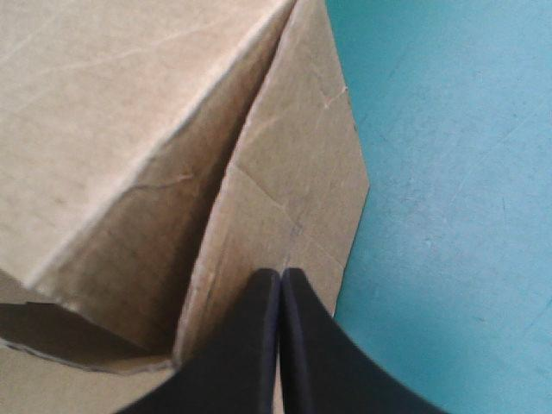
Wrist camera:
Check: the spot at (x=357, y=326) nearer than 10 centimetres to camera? no
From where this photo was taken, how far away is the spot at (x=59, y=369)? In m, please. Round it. 0.30 metres
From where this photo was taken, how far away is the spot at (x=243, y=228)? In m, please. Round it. 0.11 metres
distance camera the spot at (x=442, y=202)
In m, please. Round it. 0.25 metres
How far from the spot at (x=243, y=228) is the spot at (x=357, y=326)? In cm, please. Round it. 17 centimetres
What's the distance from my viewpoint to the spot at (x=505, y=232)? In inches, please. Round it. 9 inches
